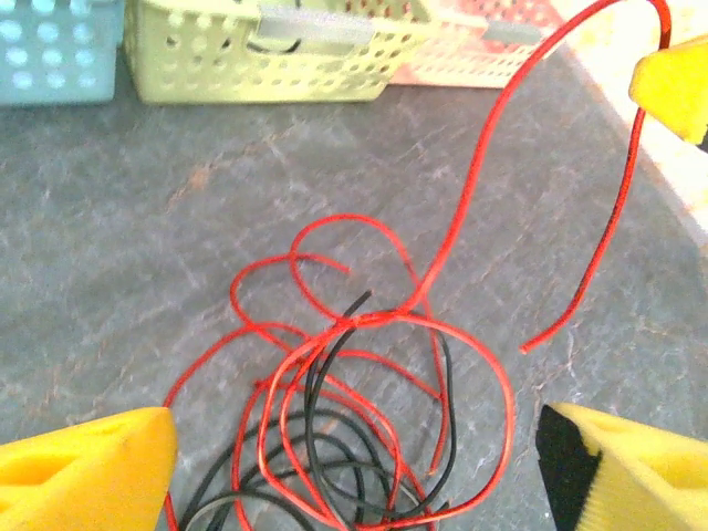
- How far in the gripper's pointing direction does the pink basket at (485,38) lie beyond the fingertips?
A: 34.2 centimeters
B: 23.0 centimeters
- A
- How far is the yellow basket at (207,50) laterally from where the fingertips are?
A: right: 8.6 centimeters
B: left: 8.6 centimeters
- B
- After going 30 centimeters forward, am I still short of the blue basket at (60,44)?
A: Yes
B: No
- B
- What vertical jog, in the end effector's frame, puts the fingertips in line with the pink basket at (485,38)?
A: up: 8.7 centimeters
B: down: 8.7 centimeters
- A
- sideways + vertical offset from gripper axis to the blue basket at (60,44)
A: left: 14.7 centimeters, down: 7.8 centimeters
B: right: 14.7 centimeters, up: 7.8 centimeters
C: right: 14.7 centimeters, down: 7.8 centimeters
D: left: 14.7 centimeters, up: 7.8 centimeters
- D
